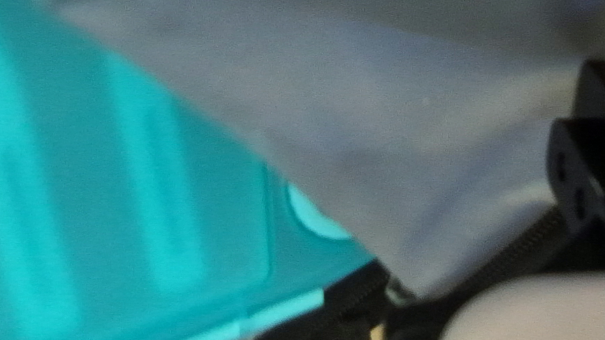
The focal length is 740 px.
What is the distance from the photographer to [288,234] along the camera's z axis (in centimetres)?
20.8

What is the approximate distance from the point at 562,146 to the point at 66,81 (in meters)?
0.112

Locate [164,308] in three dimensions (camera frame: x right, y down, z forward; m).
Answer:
(-0.036, 0.036, 0.199)

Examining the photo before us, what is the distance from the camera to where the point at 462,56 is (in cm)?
17.0

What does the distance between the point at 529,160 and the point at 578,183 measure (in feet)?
0.130

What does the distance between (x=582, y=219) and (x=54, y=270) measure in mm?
123

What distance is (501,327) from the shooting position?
0.248ft

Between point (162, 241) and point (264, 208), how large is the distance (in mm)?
28

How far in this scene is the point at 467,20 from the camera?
16.9cm

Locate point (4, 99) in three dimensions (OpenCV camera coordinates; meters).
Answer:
(-0.067, -0.016, 0.170)

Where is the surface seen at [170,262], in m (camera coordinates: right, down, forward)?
(-0.034, 0.024, 0.196)

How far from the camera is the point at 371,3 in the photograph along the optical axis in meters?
0.165

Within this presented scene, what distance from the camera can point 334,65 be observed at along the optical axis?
0.168m

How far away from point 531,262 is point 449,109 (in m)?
0.039

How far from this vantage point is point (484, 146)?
173mm

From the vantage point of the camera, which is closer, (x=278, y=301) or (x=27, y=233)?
(x=27, y=233)

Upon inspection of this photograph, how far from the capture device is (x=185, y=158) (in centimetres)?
19.0

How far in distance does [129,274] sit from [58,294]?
0.057 feet

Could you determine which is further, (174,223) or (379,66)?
(174,223)

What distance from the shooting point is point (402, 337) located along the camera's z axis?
0.100 m
